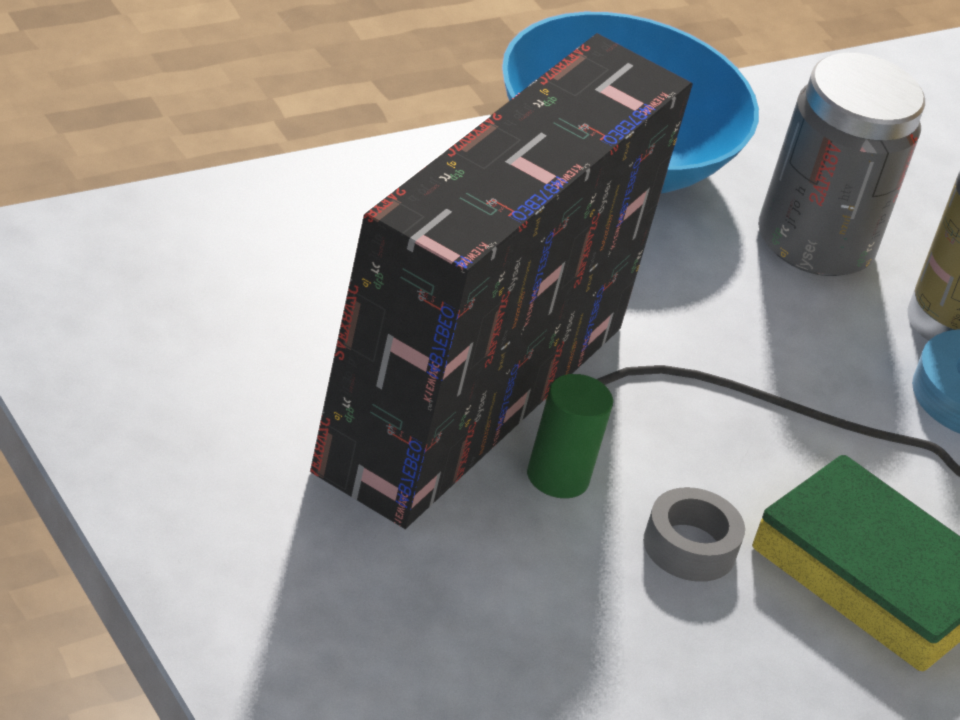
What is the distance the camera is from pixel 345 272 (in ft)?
5.108

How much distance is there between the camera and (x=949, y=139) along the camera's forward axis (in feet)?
5.806

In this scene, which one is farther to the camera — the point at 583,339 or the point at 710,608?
the point at 583,339

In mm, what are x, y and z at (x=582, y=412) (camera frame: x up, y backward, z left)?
(-26, -1417, -51)

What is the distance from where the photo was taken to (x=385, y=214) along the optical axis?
4.344ft

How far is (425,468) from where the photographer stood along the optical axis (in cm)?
139.2

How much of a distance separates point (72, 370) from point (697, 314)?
1.179 feet

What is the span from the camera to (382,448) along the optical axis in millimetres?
1393

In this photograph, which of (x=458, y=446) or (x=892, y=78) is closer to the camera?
(x=458, y=446)

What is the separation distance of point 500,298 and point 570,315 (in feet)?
0.382

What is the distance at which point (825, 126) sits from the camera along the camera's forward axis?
62.10 inches

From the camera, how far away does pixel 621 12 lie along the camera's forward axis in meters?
3.484

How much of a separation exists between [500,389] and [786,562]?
0.170 m

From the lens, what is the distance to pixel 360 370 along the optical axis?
1374 mm

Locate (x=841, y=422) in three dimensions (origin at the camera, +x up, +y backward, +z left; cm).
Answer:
(-3.4, -153.5, -19.6)

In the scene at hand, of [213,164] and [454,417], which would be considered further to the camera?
[213,164]

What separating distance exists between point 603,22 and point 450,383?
1.381ft
